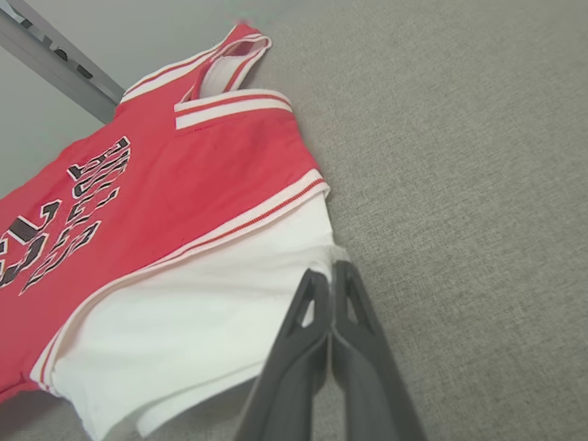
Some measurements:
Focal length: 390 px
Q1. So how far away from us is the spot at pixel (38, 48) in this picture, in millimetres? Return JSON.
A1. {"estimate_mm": 567}

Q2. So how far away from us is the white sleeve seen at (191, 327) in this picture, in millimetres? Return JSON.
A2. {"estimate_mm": 151}

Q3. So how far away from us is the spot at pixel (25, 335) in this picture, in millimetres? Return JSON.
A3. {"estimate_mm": 219}

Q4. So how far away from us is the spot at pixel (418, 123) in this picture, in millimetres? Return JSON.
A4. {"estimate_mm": 188}

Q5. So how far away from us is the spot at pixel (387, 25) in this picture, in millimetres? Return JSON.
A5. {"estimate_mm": 238}

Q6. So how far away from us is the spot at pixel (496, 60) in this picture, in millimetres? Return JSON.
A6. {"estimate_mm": 185}

